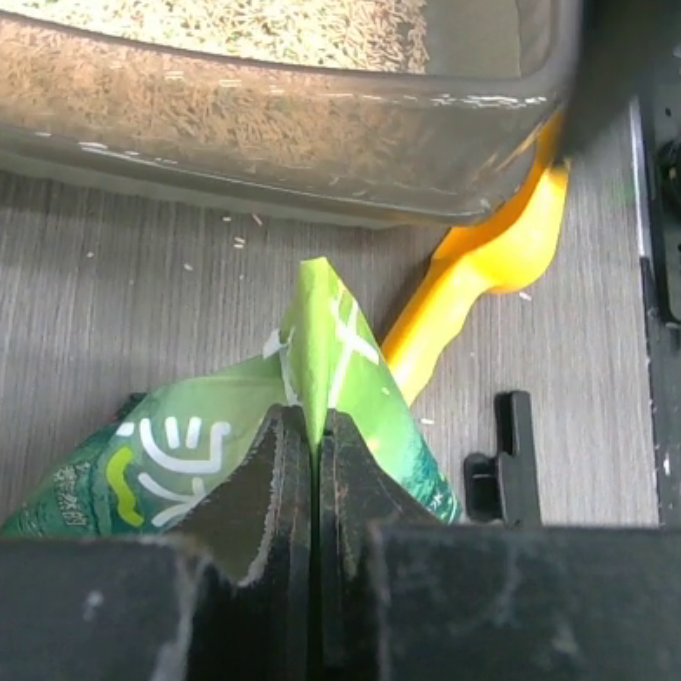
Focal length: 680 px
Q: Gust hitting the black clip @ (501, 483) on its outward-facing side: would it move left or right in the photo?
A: left
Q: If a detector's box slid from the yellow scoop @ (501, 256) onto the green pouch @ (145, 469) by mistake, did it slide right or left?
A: left
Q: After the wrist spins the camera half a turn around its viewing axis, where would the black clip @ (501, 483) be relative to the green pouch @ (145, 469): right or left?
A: left
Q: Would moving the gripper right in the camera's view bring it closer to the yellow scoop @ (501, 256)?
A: yes
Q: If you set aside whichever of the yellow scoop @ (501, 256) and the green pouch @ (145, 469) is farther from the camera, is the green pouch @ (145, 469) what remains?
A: yes
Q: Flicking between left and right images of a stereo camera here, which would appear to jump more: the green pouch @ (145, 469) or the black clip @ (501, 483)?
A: the green pouch
